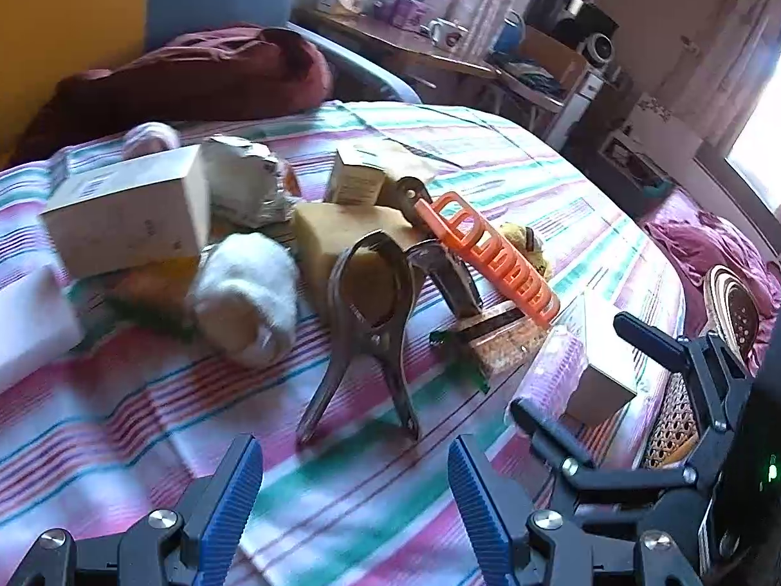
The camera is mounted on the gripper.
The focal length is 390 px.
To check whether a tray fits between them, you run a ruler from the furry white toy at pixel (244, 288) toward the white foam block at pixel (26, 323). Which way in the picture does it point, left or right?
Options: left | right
left
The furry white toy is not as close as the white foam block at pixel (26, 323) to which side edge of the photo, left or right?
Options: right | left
left
